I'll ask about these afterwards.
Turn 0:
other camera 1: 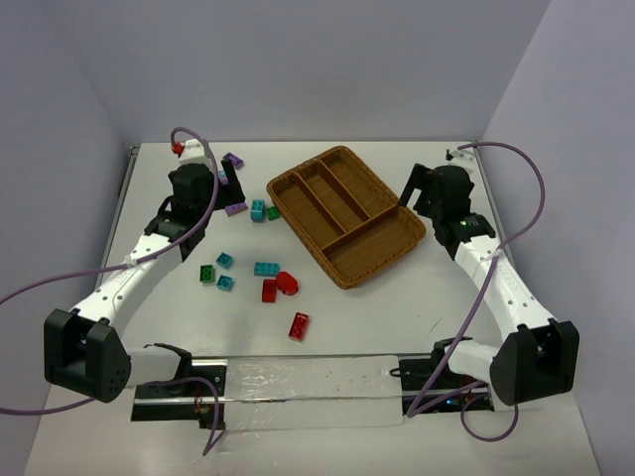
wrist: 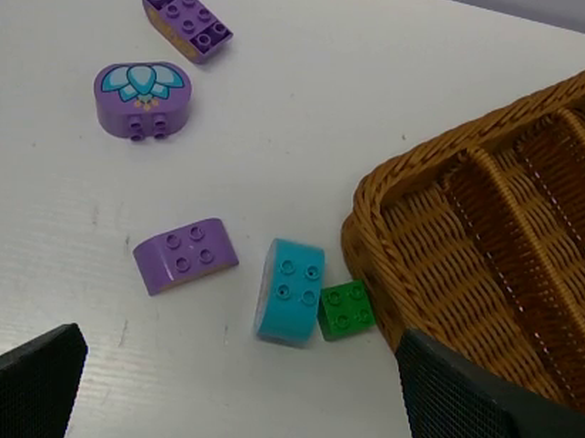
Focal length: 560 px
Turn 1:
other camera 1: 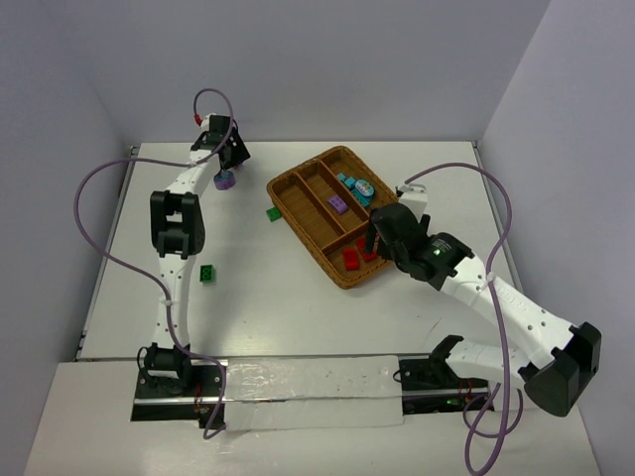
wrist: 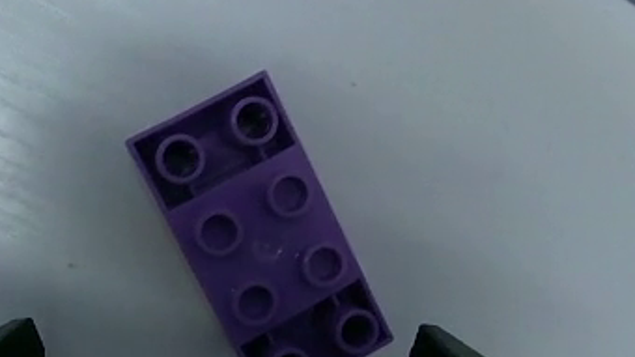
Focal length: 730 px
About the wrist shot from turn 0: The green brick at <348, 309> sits 8.7 in from the gripper's fingertips.
